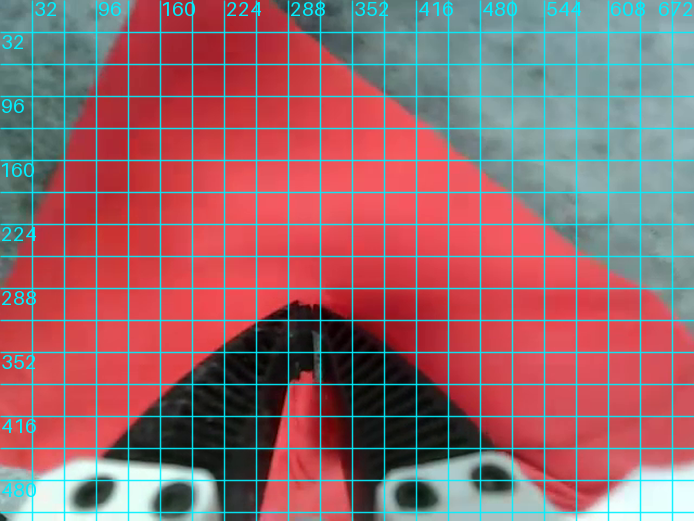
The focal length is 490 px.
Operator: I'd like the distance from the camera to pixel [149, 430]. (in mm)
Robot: Roughly 87 millimetres.
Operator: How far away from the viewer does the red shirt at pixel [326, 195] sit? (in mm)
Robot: 132 millimetres.
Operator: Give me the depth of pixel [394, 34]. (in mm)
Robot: The camera is 118 millimetres from pixel [394, 34].
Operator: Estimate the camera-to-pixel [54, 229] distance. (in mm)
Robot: I'd say 139 millimetres.
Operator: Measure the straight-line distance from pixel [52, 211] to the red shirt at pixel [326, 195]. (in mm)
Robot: Best guess: 77 millimetres.
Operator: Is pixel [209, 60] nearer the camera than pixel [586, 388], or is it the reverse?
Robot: The nearer one is pixel [209, 60].
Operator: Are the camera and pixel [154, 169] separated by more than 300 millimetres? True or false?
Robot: False
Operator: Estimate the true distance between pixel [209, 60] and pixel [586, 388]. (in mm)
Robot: That's roughly 139 millimetres.
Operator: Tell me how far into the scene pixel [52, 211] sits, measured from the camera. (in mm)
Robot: About 138 millimetres.
